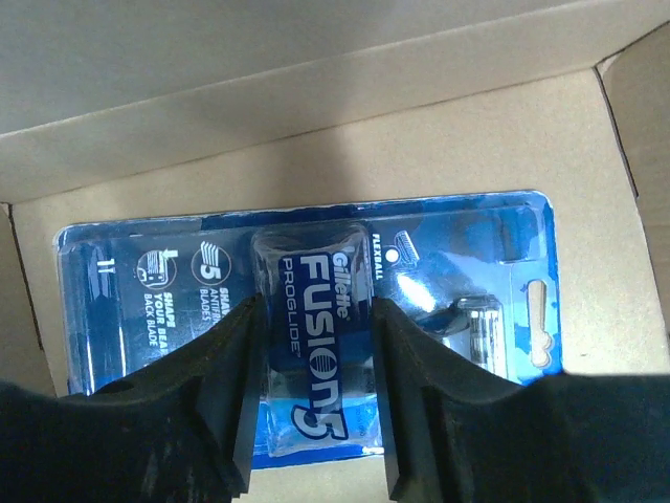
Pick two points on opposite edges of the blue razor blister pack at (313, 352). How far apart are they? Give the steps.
Real size ~ 9.7 cm
Edges: (303, 208), (321, 461)
Apparent size = sqrt((321 - 303)**2 + (461 - 208)**2) = 254 px
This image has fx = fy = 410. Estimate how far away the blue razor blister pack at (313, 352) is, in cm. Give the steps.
Distance = focal length * real size / apparent size = 410 * 9.7 / 254 = 15.7 cm
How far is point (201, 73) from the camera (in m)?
0.099
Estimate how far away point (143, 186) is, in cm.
16.1
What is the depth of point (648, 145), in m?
0.160
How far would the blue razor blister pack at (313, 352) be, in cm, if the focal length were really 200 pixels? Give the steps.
Distance = focal length * real size / apparent size = 200 * 9.7 / 254 = 7.6 cm
